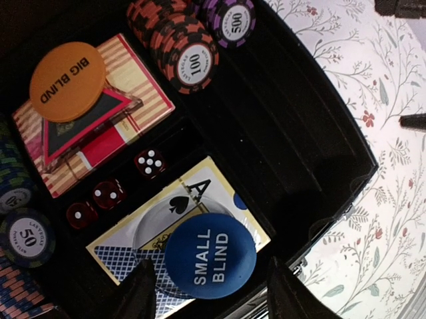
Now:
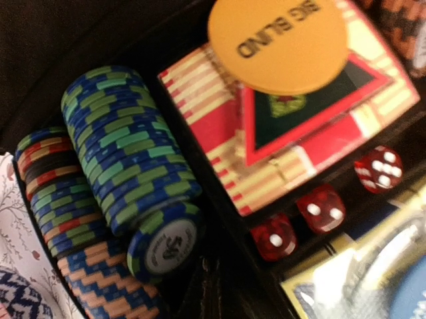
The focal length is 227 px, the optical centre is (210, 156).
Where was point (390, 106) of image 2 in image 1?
[146, 118]
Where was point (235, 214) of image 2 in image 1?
[51, 197]
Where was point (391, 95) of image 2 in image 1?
[148, 110]
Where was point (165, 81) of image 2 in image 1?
[15, 118]
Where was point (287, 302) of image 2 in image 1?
[93, 260]
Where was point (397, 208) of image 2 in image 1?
[161, 190]
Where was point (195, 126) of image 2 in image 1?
[28, 144]
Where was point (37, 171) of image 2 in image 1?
out of view
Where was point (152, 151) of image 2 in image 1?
[3, 160]
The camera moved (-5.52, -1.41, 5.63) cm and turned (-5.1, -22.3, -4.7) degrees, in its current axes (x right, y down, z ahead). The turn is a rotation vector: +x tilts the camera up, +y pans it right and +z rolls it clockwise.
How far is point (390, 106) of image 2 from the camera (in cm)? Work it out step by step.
In image 1: (146, 118)
Lens distortion: too large to triangulate
Depth ≈ 6.8 cm
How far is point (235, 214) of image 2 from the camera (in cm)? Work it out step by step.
In image 1: (51, 197)
Lens distortion: too large to triangulate
Depth ≈ 8.2 cm
